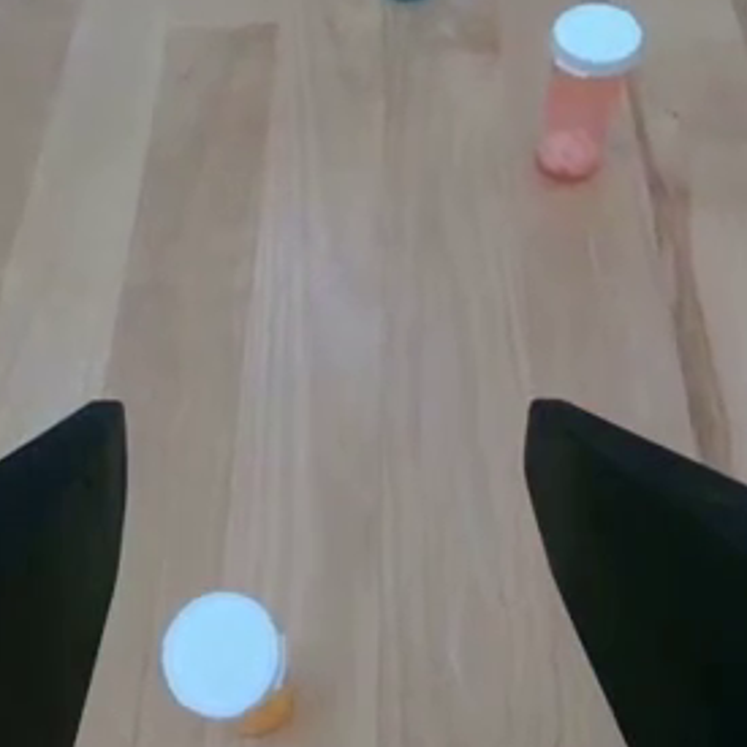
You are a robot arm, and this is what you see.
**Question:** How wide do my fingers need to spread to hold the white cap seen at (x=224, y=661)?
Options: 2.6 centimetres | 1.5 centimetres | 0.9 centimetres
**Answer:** 2.6 centimetres

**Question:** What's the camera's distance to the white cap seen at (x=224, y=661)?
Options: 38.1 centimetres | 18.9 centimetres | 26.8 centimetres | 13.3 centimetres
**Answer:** 18.9 centimetres

